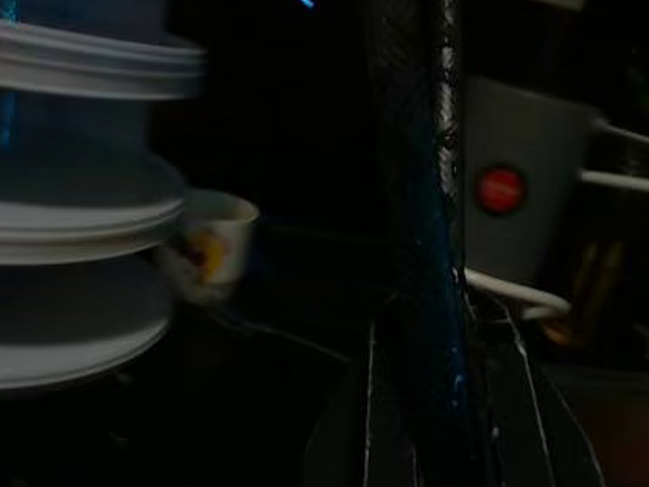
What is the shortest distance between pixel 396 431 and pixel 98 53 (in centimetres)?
32.7

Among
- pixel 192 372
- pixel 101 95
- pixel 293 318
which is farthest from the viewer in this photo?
pixel 293 318

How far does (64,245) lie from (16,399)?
0.343 ft

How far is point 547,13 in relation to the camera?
0.565 meters

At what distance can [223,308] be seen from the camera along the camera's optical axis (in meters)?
0.550

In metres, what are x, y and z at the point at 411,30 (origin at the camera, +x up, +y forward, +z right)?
(0.024, 0.070, 0.010)

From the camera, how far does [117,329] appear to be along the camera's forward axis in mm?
461

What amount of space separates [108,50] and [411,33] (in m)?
0.317

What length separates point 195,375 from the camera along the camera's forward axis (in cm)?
45.7

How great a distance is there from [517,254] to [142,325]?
302mm

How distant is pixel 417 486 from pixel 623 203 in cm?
56.1

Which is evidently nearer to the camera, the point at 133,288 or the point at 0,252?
the point at 0,252

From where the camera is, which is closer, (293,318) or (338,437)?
(338,437)

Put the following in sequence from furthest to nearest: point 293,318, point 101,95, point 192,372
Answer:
1. point 293,318
2. point 192,372
3. point 101,95

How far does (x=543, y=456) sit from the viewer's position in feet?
0.217

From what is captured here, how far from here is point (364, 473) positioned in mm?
68

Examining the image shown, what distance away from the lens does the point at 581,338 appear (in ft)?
2.066

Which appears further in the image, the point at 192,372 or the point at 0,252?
the point at 192,372

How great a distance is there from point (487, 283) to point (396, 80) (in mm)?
476

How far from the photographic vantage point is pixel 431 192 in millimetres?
70

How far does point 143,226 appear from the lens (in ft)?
1.344

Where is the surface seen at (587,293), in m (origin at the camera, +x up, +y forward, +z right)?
(-0.048, 0.595, 0.256)

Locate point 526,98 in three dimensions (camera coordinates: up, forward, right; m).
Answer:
(0.114, 0.481, 0.159)
